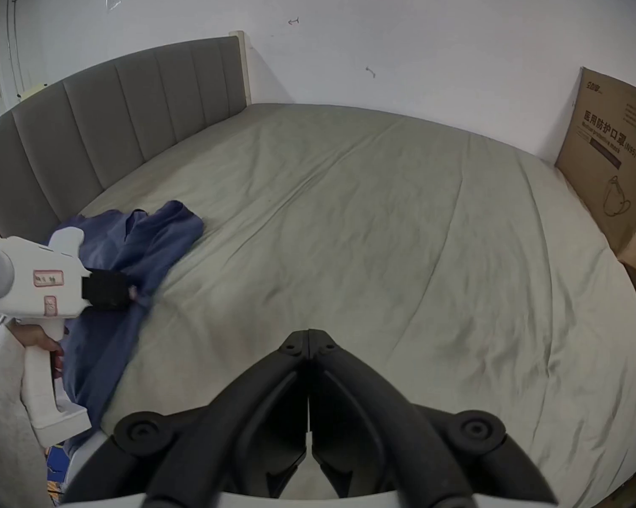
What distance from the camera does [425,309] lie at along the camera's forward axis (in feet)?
0.905

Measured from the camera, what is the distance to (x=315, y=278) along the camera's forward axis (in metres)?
0.307

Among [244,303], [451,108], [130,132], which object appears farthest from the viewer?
[451,108]

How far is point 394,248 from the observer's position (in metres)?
0.343

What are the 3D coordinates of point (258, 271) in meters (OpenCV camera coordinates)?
(-0.079, 0.024, 0.313)

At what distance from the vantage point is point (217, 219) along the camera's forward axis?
384mm

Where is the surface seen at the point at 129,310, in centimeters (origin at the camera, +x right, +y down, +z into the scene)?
(-25.0, 8.2, 25.1)

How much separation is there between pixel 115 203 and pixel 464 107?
1212 millimetres

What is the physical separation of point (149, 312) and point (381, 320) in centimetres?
29.4

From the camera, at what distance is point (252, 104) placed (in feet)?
3.278

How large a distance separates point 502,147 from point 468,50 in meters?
0.397

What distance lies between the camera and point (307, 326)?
10.36 inches

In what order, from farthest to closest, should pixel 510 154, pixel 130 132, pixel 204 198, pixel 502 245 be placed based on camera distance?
pixel 510 154
pixel 130 132
pixel 204 198
pixel 502 245

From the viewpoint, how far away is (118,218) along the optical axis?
0.368m

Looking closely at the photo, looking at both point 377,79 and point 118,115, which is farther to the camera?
point 377,79

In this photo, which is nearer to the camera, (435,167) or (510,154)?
(435,167)

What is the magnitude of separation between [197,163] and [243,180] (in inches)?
7.40

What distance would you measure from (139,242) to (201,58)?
77.8cm

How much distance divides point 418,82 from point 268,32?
0.681 metres

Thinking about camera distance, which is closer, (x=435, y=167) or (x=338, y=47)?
(x=435, y=167)

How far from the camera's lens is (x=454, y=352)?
0.237 metres

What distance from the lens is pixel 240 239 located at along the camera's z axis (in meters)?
0.352

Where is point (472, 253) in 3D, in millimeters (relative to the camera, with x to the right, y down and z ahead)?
(246, 3, 334)
